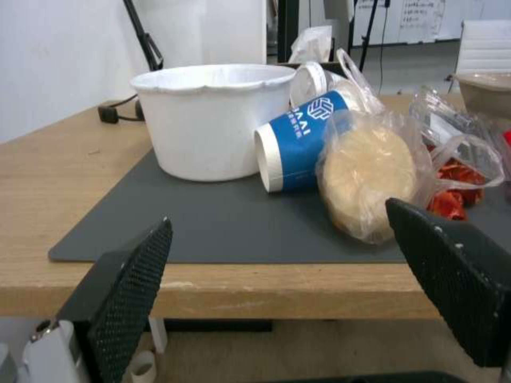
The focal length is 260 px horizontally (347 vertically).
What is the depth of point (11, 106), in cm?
80.1
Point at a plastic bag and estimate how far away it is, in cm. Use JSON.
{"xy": [311, 46], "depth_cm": 68.8}
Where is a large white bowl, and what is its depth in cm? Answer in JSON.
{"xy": [205, 110], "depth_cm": 28.3}
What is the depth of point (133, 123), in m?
0.57
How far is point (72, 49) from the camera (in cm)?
74.9
